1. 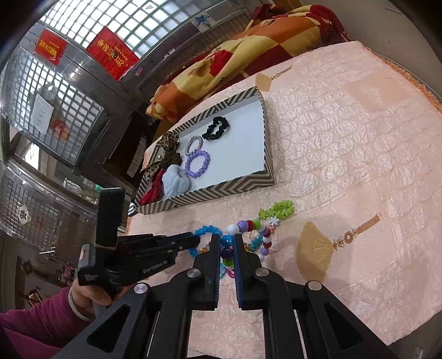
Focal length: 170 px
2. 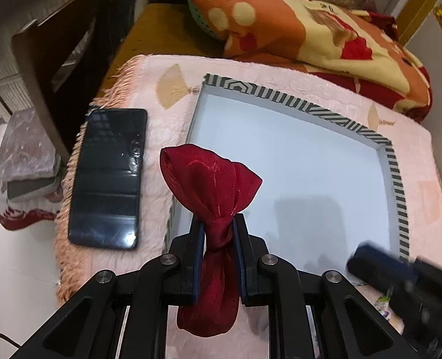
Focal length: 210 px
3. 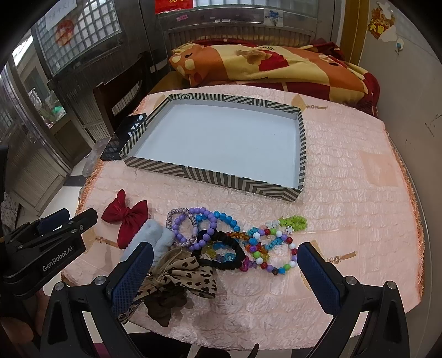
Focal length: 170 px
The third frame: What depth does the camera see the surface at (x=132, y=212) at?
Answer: approx. 23.9cm
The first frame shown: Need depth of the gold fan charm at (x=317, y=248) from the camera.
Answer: approx. 15.3cm
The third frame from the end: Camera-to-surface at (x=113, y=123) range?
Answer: approx. 74.4cm
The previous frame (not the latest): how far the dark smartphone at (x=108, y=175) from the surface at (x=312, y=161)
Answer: approx. 24.4cm
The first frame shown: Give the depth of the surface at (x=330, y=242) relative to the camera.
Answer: approx. 14.7cm
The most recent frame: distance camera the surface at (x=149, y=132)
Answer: approx. 34.3cm
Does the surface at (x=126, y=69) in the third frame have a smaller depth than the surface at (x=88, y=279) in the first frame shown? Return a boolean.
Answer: false
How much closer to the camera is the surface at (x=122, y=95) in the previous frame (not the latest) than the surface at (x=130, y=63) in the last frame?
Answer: 31.6cm
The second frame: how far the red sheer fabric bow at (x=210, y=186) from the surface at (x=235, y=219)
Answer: approx. 2.2cm
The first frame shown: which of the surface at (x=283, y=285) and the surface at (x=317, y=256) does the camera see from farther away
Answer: the surface at (x=317, y=256)
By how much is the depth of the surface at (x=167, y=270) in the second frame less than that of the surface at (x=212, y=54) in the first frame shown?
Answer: 34.1cm
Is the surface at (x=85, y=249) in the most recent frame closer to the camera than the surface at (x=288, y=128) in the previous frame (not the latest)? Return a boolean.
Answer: true
